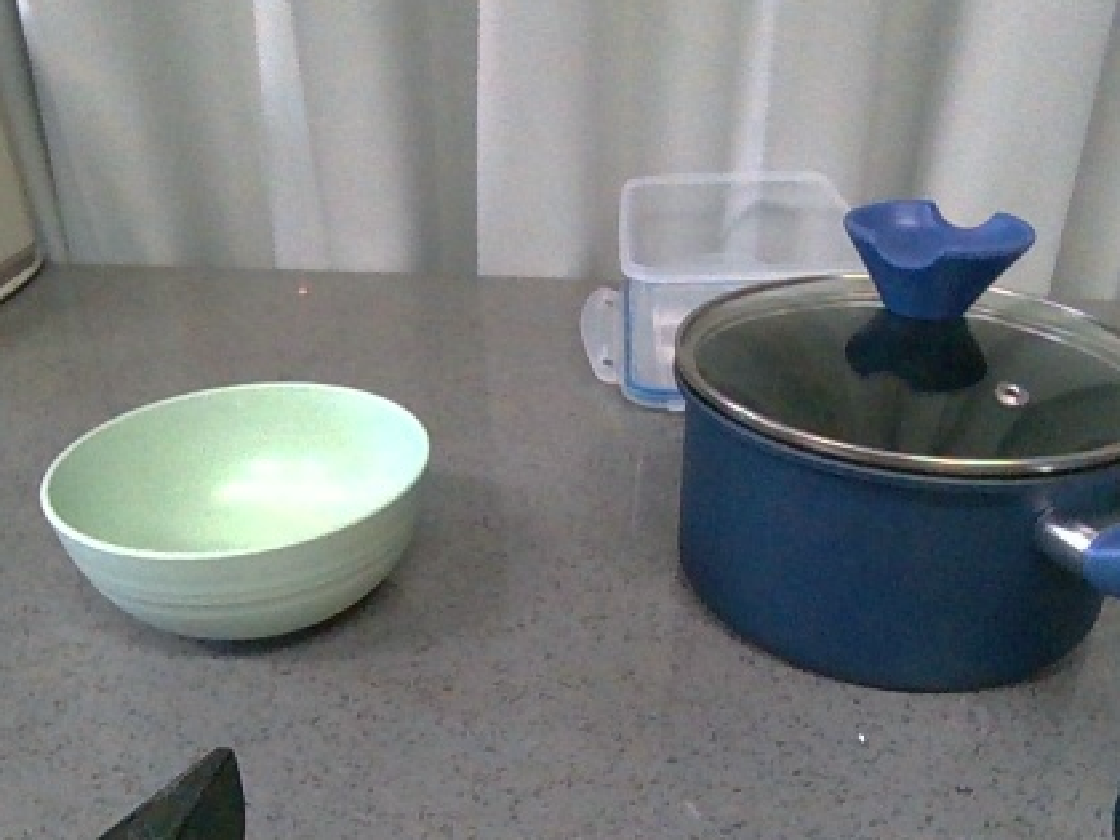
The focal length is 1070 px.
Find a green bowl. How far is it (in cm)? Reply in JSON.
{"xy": [236, 513], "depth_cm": 42.9}
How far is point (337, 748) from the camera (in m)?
0.332
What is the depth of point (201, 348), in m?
0.633
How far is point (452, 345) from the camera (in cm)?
63.5
